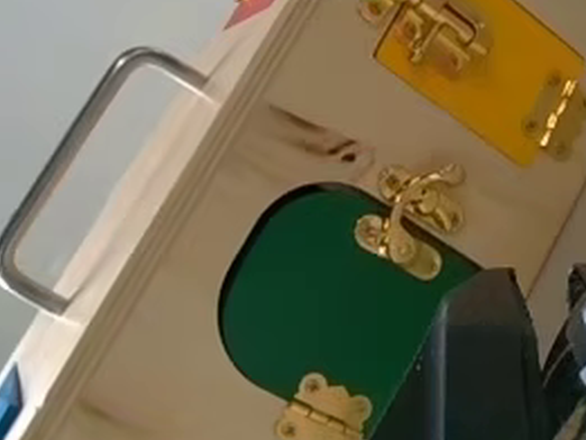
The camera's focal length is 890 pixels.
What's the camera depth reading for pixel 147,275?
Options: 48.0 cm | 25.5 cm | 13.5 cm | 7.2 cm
25.5 cm

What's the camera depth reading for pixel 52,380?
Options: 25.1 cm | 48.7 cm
25.1 cm

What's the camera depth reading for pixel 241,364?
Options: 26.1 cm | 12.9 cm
26.1 cm

